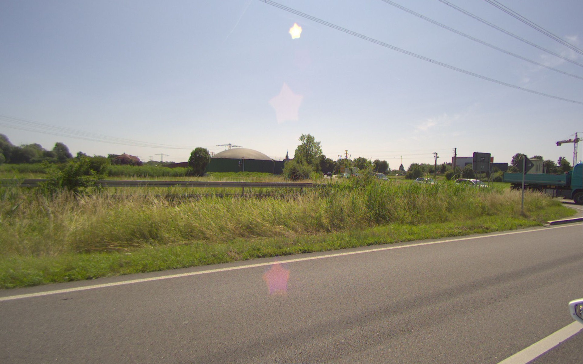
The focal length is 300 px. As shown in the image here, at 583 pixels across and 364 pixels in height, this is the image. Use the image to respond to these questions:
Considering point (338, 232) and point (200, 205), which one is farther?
point (200, 205)

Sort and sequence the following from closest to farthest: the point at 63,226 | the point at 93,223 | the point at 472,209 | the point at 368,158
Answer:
the point at 63,226
the point at 93,223
the point at 472,209
the point at 368,158

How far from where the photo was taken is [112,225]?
6642 millimetres

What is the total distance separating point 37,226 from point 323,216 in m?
7.62

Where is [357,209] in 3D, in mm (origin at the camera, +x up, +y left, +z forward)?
(-824, -2200, 10267)

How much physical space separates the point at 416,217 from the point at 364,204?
2.23 meters

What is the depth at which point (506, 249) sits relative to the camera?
6863mm

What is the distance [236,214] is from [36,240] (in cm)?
434

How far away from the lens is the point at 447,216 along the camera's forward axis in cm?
1261

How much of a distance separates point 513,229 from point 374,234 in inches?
225

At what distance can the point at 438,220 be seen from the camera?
471 inches

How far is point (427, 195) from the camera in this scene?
544 inches

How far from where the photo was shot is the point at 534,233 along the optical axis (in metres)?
9.38

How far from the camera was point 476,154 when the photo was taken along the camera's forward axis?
27.7 m

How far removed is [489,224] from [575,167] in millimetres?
21866

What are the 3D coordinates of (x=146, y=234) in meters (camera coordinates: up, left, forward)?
(-1.11, 3.39, 6.91)

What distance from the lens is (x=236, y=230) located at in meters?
8.05

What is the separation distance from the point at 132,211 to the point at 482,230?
10253 mm

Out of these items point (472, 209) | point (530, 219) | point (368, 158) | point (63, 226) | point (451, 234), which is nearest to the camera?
point (63, 226)

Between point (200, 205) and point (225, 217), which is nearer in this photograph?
point (225, 217)

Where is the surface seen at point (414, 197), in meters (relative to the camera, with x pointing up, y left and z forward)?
(-0.55, -5.03, 12.42)

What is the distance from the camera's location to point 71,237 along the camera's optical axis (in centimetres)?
605

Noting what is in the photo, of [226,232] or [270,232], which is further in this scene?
[270,232]
